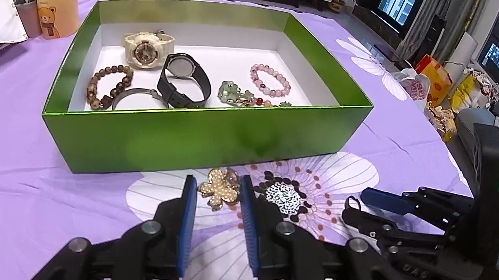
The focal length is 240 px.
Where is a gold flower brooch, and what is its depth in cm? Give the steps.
Position in the image: (220, 188)
Edge pixels: (214, 168), (224, 204)
Span in the image = sqrt((224 - 214)^2 + (204 - 168)^2) = 37 px
Physical span: about 3.2 cm
Depth = focal length * physical span / span in the image = 240 * 3.2 / 37 = 20.8 cm
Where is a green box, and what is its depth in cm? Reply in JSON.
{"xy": [209, 138], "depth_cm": 17.7}
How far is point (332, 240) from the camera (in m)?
0.179
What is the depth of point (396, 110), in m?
0.349
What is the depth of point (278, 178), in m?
0.217
